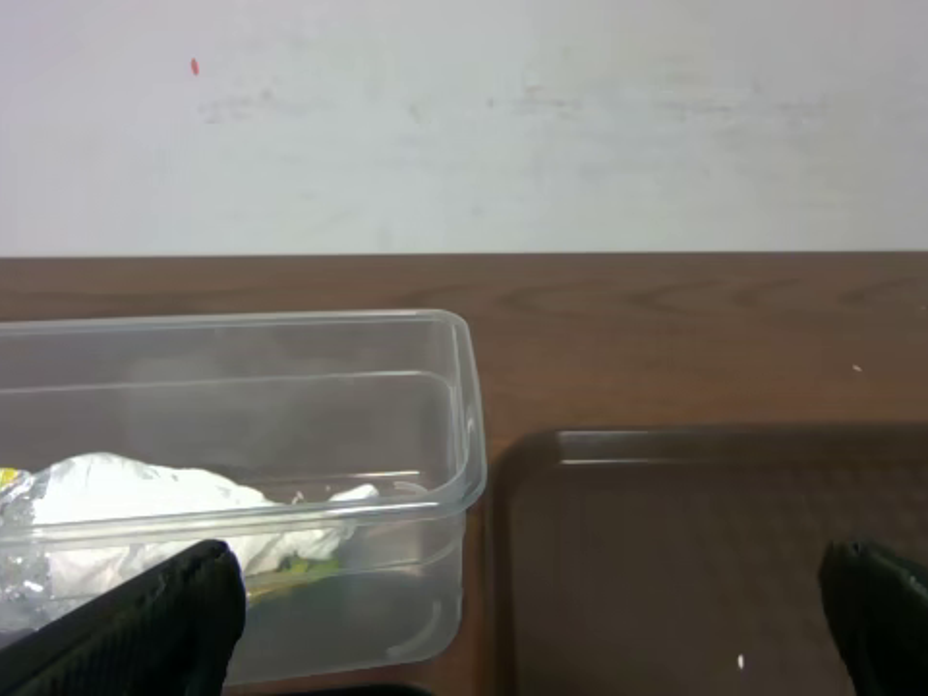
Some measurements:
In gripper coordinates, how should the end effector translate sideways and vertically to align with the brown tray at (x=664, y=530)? right: 6.9 cm, down: 15.1 cm
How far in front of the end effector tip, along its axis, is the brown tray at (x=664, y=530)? 17.5 cm
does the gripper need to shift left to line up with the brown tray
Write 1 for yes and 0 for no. 0
